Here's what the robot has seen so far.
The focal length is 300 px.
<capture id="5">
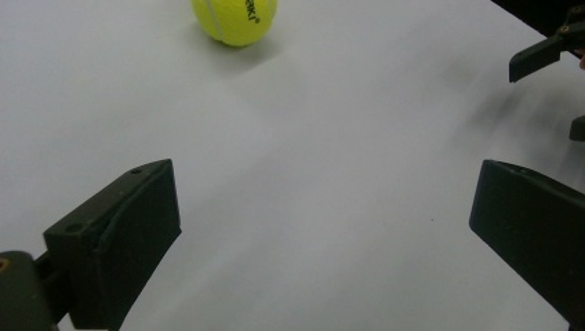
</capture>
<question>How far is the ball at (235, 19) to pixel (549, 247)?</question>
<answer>roughly 0.216 m</answer>
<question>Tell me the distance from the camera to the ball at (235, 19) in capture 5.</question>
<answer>roughly 0.214 m</answer>
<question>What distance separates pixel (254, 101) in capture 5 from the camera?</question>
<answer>roughly 0.234 m</answer>
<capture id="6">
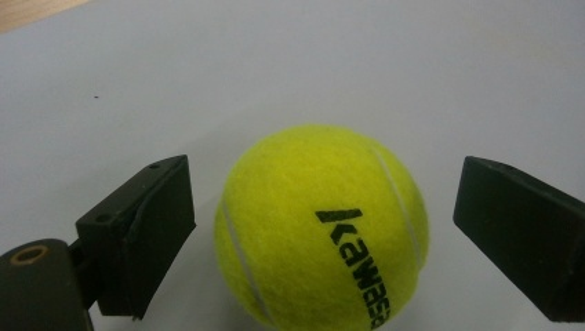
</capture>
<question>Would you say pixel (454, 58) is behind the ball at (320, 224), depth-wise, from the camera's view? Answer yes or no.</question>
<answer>yes</answer>
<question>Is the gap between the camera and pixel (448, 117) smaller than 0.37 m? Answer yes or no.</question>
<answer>yes</answer>
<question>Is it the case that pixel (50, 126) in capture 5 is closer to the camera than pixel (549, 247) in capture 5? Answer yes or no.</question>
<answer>no</answer>
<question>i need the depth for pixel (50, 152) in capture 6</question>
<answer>roughly 0.124 m</answer>
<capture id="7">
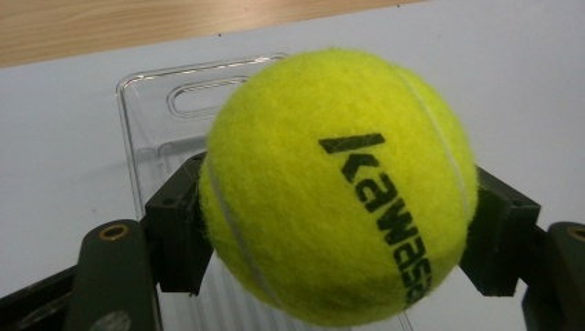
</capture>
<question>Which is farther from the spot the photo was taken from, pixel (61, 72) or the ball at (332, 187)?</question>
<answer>pixel (61, 72)</answer>
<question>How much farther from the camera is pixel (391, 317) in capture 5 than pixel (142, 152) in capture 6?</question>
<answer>0.051 m</answer>
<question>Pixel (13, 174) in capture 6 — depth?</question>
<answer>roughly 0.118 m</answer>
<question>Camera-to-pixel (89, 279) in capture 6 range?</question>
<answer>roughly 0.060 m</answer>
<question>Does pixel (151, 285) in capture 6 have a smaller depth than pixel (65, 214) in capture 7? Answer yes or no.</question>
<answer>yes</answer>
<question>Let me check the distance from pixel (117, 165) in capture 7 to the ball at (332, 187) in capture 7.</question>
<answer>roughly 0.225 m</answer>
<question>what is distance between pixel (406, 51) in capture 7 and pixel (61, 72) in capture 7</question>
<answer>roughly 0.316 m</answer>
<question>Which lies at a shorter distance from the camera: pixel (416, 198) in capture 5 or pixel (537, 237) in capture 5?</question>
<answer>pixel (537, 237) in capture 5</answer>
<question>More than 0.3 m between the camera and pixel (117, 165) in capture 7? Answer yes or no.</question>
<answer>no</answer>
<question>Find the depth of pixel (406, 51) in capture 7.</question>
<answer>roughly 0.307 m</answer>
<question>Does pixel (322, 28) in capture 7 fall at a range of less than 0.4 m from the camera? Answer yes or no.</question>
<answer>yes</answer>
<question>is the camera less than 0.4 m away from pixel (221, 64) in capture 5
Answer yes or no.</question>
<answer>yes</answer>
